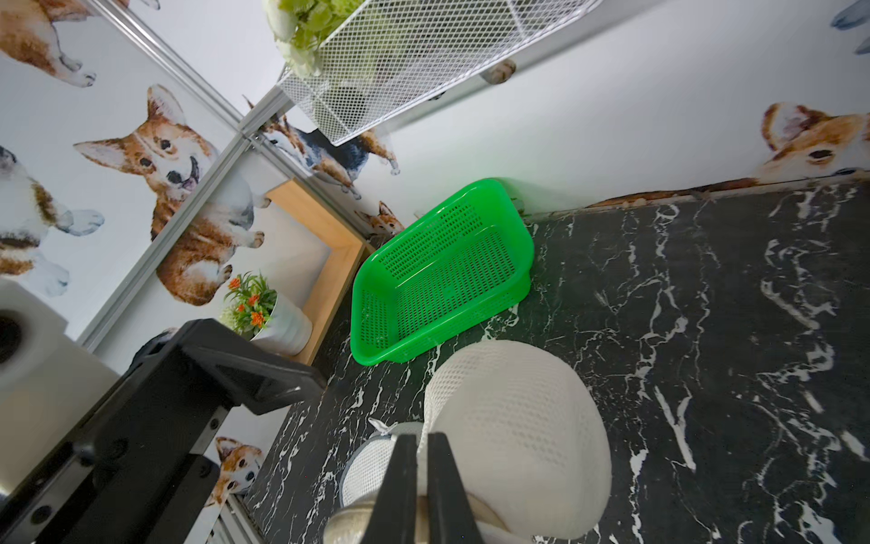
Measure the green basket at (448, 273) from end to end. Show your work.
Real size: about 38.1 cm
Edges: (351, 320), (524, 226)
Size in pixels = sqrt((524 - 351)^2 + (320 - 226)^2) = 197 px
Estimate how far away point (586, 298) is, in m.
0.47
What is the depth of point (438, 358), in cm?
57.7
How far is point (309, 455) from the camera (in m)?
0.65
